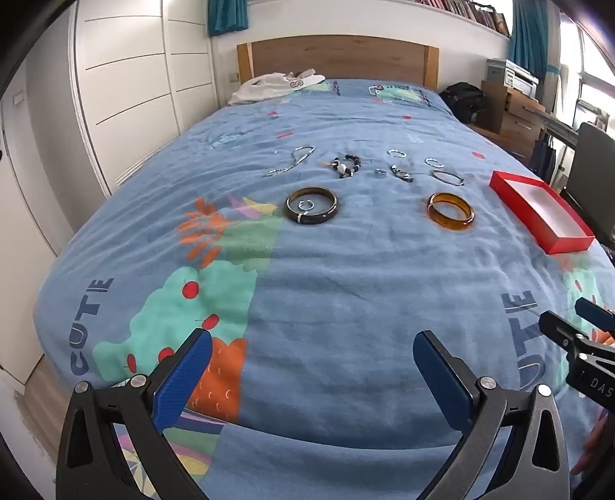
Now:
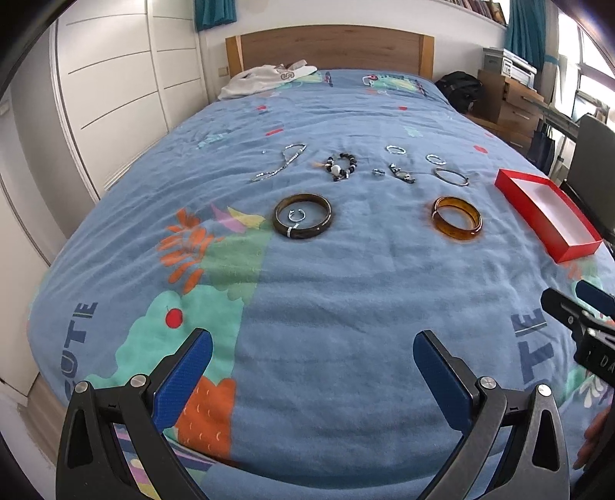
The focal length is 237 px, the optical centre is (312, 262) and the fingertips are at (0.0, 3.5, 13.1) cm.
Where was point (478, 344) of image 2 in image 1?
[470, 316]
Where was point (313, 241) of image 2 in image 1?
[322, 226]
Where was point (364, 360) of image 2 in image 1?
[366, 323]
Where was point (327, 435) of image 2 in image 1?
[332, 392]
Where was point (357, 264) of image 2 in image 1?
[360, 244]
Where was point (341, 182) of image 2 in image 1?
[347, 179]
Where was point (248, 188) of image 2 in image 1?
[262, 181]
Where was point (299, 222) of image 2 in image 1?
[308, 210]
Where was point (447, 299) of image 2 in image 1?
[441, 276]
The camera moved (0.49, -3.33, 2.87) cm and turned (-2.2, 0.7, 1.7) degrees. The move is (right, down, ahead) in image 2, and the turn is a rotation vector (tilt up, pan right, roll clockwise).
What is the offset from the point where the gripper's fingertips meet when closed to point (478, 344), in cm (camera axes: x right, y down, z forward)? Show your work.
Same point in image 1: (470, 316)
Lens distortion: too large to triangulate
Estimated depth ≈ 16.6 cm
Right of the camera ≈ 15.1 cm
Down from the camera ≈ 7.4 cm
From the fingertips = (right, down, depth) − fingertips = (15.1, 7.4, 16.6) − (0.0, 3.5, 13.1) = (15.1, 3.9, 3.5) cm
Between the fingers? no
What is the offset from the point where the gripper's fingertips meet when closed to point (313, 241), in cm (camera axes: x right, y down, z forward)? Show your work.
Same point in image 1: (322, 226)
Lens distortion: small
With the camera's turn undone = (322, 226) rotated by (2.2, -0.7, -1.7) degrees = (318, 216)
Shift in y = 216 − 241 = -25 px
Pixels from centre = 216 − 262 = -46 px
Depth = (focal length × move down − pixels from centre × move ahead) / shift = (237 × (-3.33) − (-46) × 2.87) / (-25) = (-789.21 − (-132.02)) / (-25) = -657.19 / (-25) = 26.3 cm
Right of the camera = (x − centre x) × depth / focal length = (313 − 312) × 26.3 / 237 = 0.1 cm
Down from the camera = (y − centre y) × depth / focal length = (241 − 262) × 26.3 / 237 = -2.3 cm
From the fingertips = (right, down, depth) − fingertips = (0.1, -2.3, 26.3) − (0.0, 3.5, 13.1) = (0.1, -5.8, 13.2) cm
Between the fingers? no
